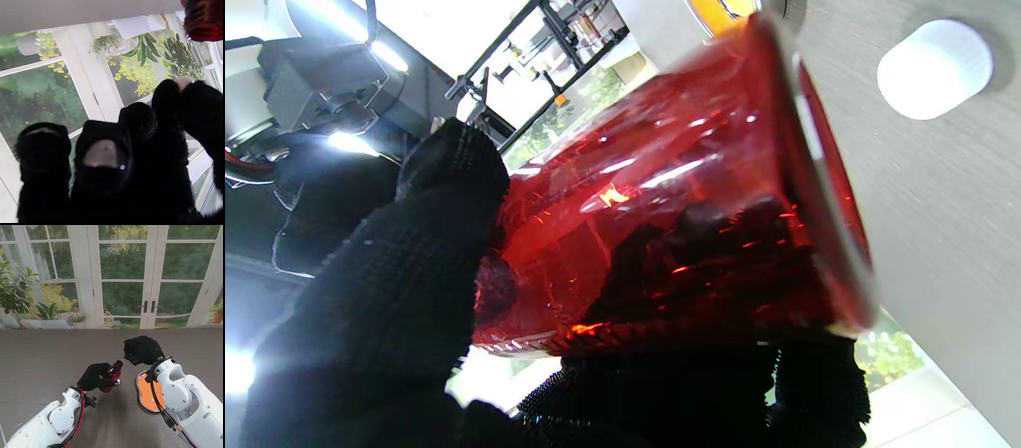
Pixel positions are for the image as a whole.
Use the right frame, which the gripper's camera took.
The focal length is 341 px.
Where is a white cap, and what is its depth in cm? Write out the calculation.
Pixel: (934, 68)
Edges: (912, 33), (957, 105)
Span in the image = sqrt((957 - 912)**2 + (105 - 33)**2) = 85 px
Physical span ~ 3.1 cm
Depth = focal length * physical span / span in the image = 341 * 3.1 / 85 = 12.4 cm
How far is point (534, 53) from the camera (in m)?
2.21
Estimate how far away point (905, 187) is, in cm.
20.1
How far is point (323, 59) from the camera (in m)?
0.14
